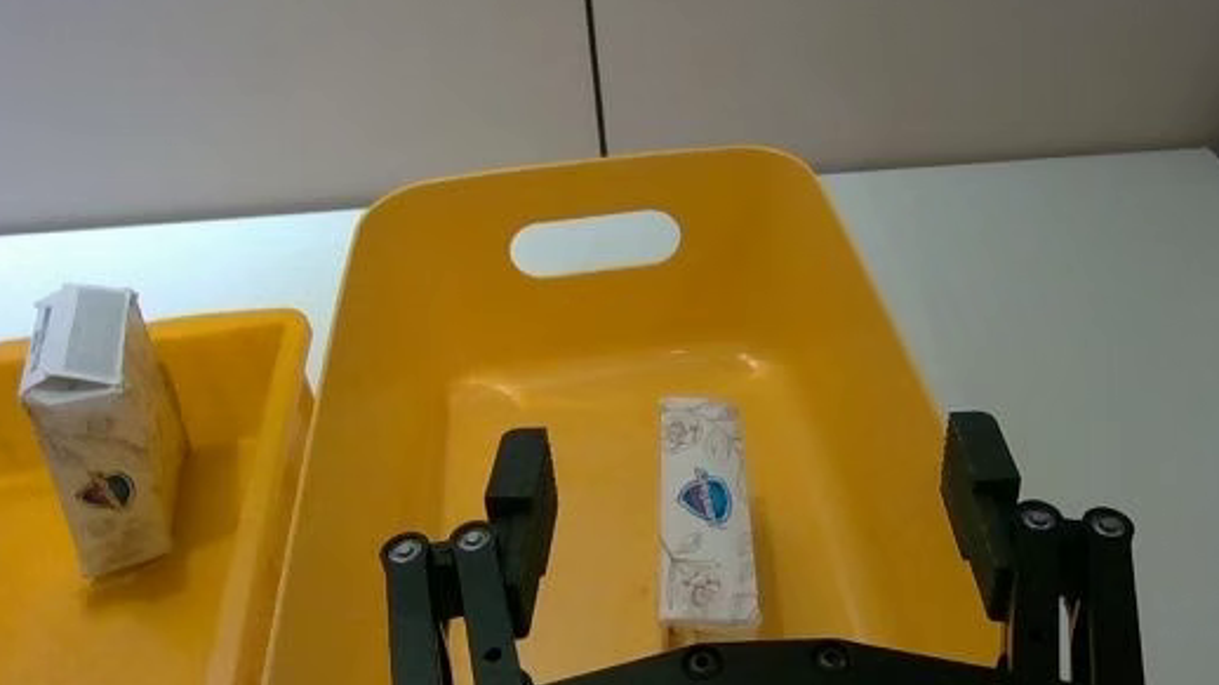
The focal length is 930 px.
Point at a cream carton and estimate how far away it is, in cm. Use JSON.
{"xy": [92, 389], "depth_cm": 33.5}
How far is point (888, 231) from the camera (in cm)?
56.8
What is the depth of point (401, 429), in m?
0.391
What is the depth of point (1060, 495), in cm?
41.0
